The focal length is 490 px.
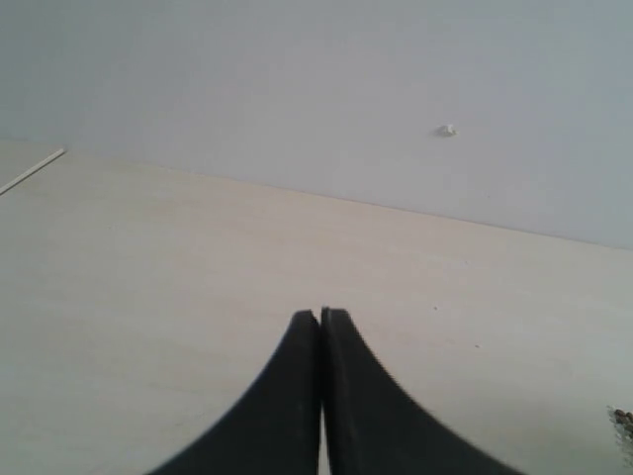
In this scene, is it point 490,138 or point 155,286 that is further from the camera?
point 490,138

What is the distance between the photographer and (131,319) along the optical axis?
1.373 feet

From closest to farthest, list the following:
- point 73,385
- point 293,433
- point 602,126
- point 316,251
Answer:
1. point 293,433
2. point 73,385
3. point 316,251
4. point 602,126

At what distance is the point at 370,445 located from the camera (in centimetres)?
6.4

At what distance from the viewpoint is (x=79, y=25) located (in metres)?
0.594

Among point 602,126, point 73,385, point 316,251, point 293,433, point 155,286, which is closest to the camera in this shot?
point 293,433

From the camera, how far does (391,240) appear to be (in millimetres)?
615

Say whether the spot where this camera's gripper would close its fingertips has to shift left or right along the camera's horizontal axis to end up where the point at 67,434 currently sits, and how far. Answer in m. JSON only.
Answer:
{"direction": "left", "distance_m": 0.160}

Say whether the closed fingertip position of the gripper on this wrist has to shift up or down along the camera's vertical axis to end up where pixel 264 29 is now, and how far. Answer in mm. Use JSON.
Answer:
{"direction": "up", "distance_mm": 253}

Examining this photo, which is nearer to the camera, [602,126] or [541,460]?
[541,460]

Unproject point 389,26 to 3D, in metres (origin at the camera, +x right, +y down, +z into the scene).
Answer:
(0.087, -0.221, 0.571)

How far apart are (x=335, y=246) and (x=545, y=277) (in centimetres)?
25.8

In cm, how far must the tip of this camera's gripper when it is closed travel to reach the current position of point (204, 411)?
26.6

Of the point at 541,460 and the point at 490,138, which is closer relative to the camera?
the point at 541,460

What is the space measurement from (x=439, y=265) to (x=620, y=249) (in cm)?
31.0

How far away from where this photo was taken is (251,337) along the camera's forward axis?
16.60 inches

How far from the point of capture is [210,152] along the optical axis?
67.3 centimetres

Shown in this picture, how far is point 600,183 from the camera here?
0.656m

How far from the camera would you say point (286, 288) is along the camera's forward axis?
49.1cm

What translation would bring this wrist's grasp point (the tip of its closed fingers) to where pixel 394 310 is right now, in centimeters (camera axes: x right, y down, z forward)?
(7.8, 6.3, 36.8)

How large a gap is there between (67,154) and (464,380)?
1.923 feet

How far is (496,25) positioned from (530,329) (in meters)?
0.340

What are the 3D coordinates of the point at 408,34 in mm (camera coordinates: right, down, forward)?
(111, -213, 574)

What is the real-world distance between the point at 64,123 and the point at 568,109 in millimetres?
654

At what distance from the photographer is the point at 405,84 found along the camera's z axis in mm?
605

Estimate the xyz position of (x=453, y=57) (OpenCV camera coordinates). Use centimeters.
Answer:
(16.6, -18.8, 58.5)

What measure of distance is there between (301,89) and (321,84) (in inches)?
1.07
